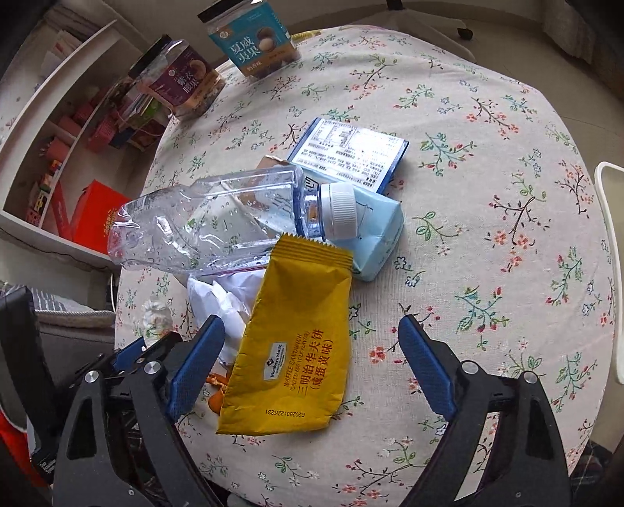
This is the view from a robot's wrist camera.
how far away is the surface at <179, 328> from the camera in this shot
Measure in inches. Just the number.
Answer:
8
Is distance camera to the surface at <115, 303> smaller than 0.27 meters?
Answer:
No.
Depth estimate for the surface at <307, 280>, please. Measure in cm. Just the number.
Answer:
12
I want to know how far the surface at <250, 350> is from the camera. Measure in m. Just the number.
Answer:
0.11
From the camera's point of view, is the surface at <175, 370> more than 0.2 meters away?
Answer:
No.
